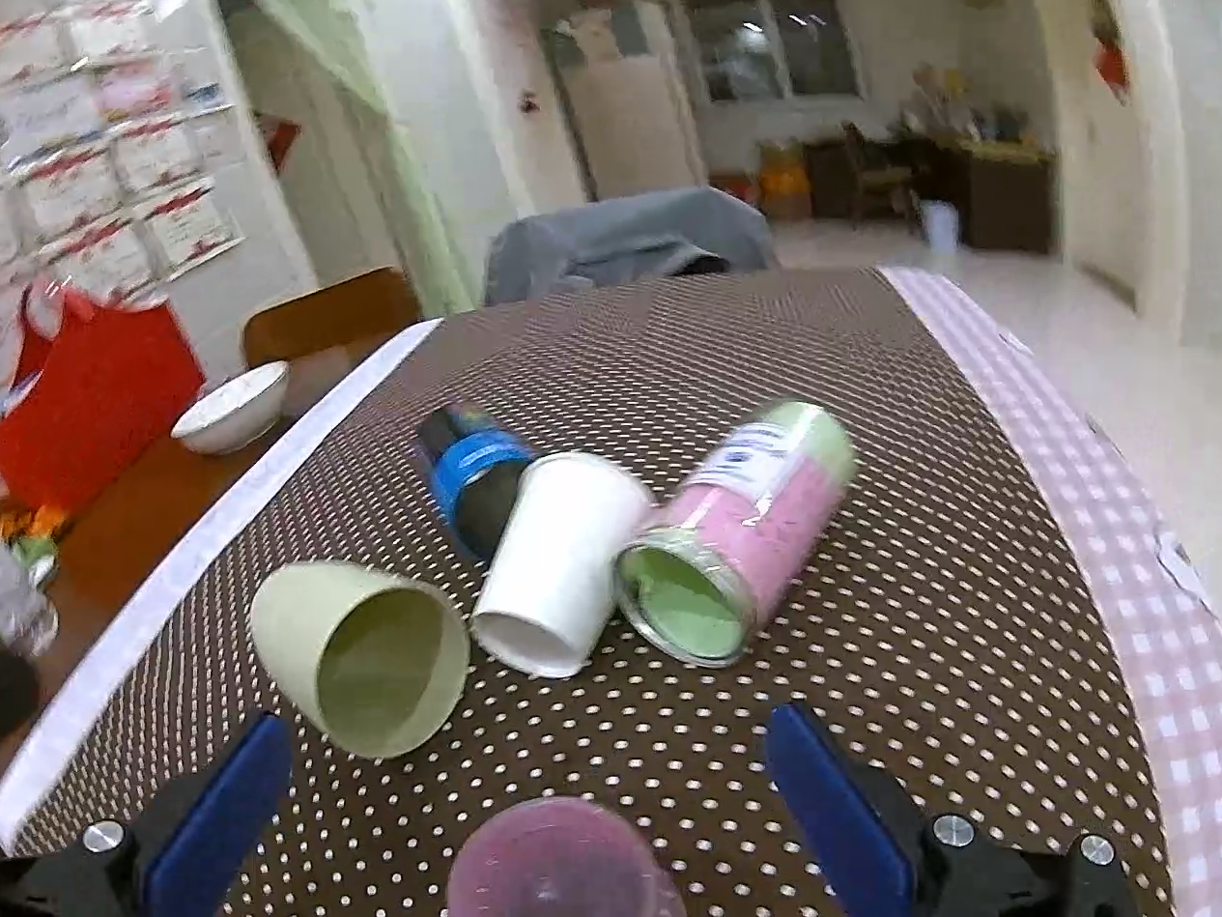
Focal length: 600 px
> which way would the pale green cup @ (366, 648) have to go, left or right, to be in the middle of the frame horizontally?
right
> If the robot picked up the dotted cloth @ (940, 627), would it need to carry it left or right to reach the white paper cup @ (549, 596)?
left
> Would the robot find the white paper cup @ (549, 596) too wide for its fingers, which open to 100 millimeters?
No.
